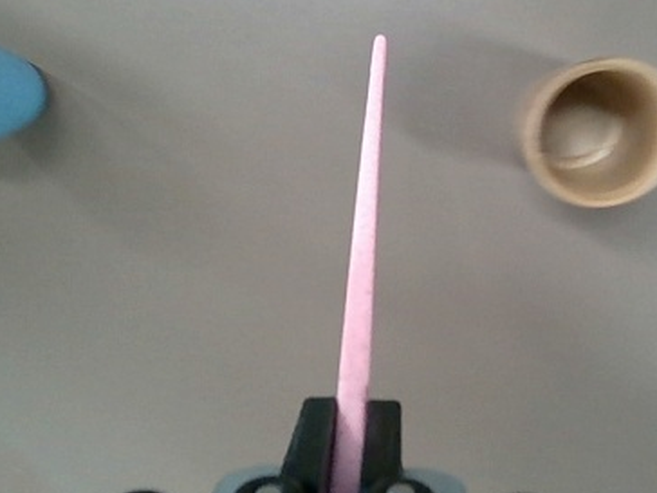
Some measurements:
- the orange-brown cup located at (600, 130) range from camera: 47.2 cm.
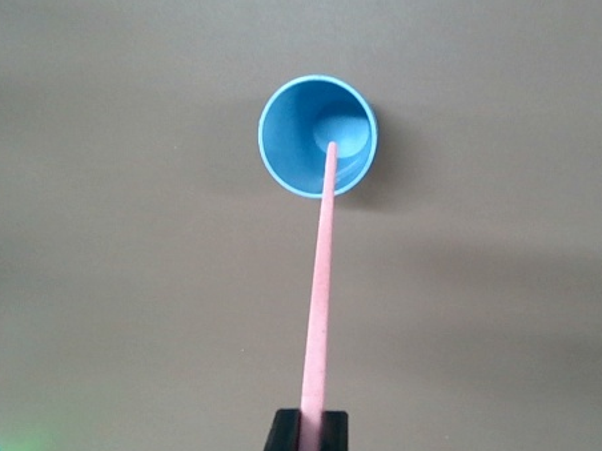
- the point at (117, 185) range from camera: 50.6 cm.
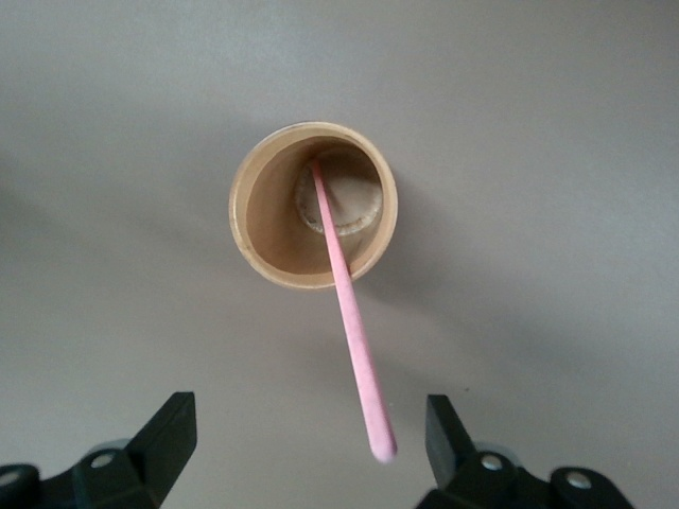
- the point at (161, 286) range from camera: 35.2 cm.
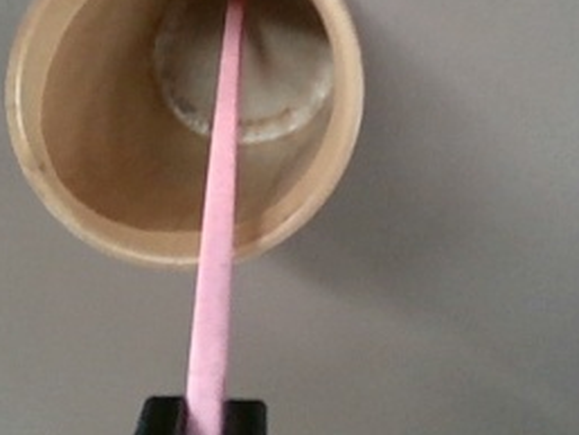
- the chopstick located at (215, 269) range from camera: 17.5 cm.
